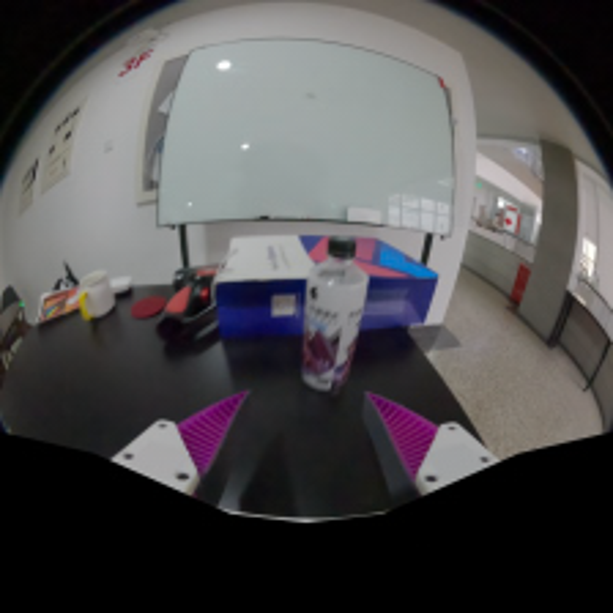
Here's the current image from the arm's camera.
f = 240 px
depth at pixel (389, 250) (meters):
0.54
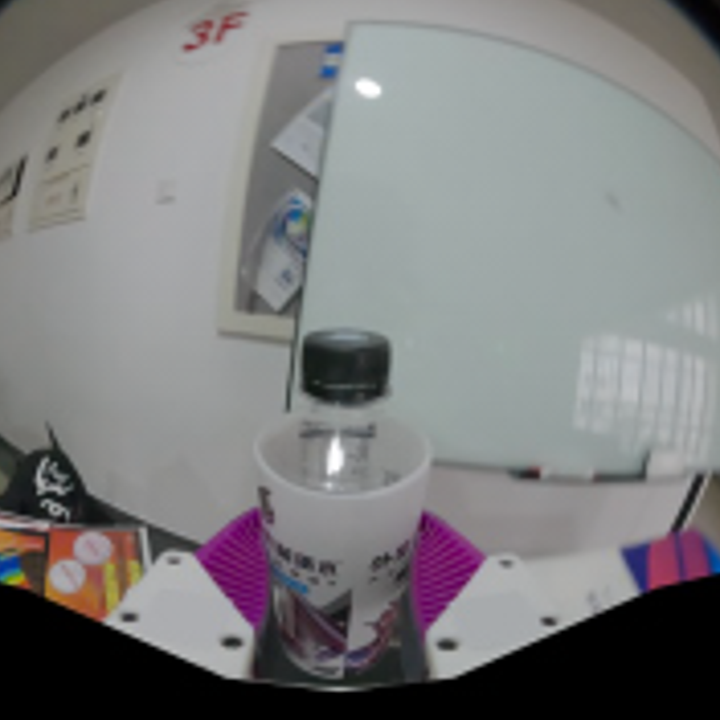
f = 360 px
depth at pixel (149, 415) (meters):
1.11
